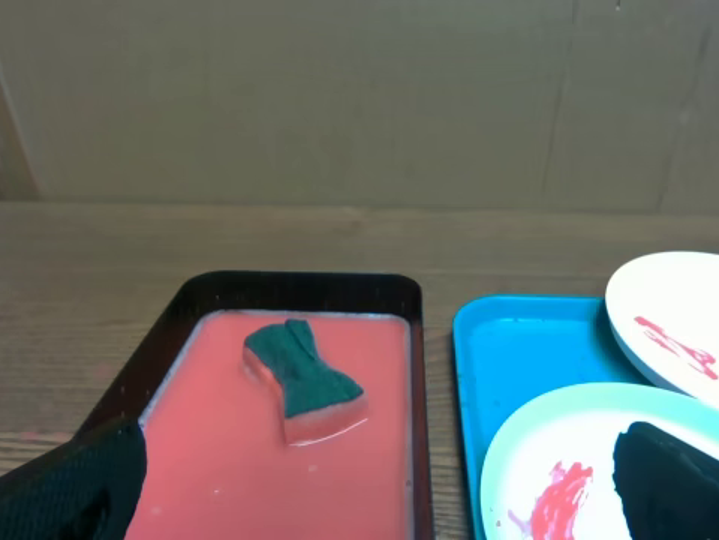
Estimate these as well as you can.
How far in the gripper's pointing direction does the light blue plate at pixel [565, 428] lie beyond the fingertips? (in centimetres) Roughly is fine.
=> 15 centimetres
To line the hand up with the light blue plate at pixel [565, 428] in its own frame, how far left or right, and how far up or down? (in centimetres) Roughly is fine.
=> Right 11 centimetres, down 15 centimetres
